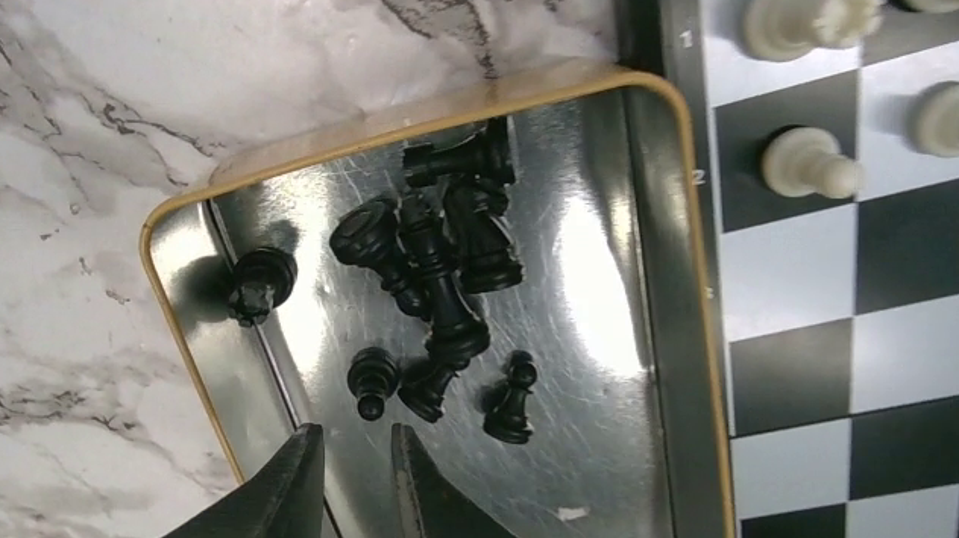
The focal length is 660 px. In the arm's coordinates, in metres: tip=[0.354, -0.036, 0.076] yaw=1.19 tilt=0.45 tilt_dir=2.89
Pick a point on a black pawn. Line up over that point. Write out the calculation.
Black pawn: at (375, 373)
Where the gripper would land: (373, 340)
Offset right in the image ≈ 0.001 m
Offset up in the image ≈ -0.008 m
Image right, in the arm's axes = (cos(yaw), sin(yaw)) = (cos(1.19), sin(1.19)) = (0.372, 0.928)
Image up, in the arm's axes = (-sin(yaw), cos(yaw)) = (-0.928, 0.372)
Move = offset right × image right + offset up × image up = 0.001 × (0.372, 0.928) + (-0.008) × (-0.928, 0.372) = (0.008, -0.002) m
Target = tip + move = (0.354, -0.036) + (0.008, -0.002) = (0.362, -0.038) m
Length of the move = √(0.008² + (-0.002)²) = 0.008 m
Lined up before the move (within 0.02 m)? 0.008 < 0.02, so yes
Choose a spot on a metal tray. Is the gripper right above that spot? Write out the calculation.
Metal tray: at (616, 479)
Where the gripper would land: (373, 340)
Offset right in the image ≈ 0.081 m
Offset up in the image ≈ -0.048 m
Image right, in the arm's axes = (cos(yaw), sin(yaw)) = (cos(1.19), sin(1.19)) = (0.372, 0.928)
Image up, in the arm's axes = (-sin(yaw), cos(yaw)) = (-0.928, 0.372)
Move = offset right × image right + offset up × image up = 0.081 × (0.372, 0.928) + (-0.048) × (-0.928, 0.372) = (0.075, 0.057) m
Target = tip + move = (0.354, -0.036) + (0.075, 0.057) = (0.429, 0.021) m
Length of the move = √(0.075² + 0.057²) = 0.094 m
Lined up (within 0.02 m)? 0.094 ≥ 0.02, so no
